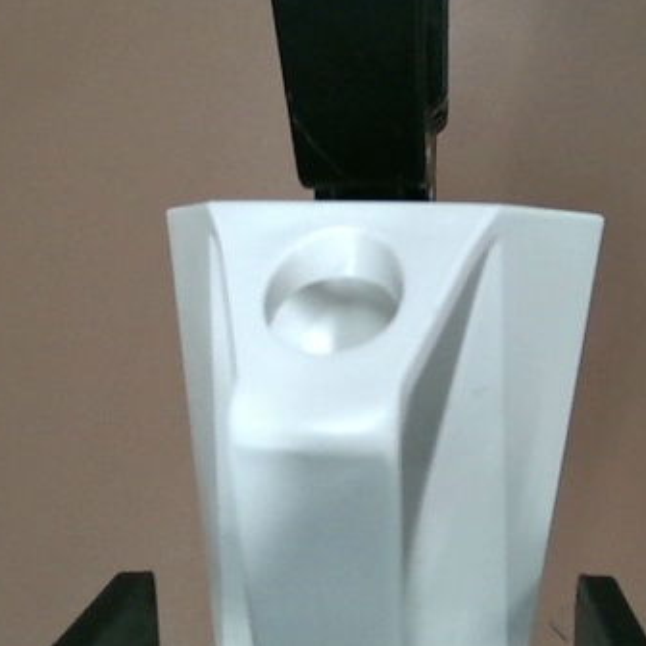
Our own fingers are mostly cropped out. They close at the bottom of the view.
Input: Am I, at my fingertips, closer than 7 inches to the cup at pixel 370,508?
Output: yes
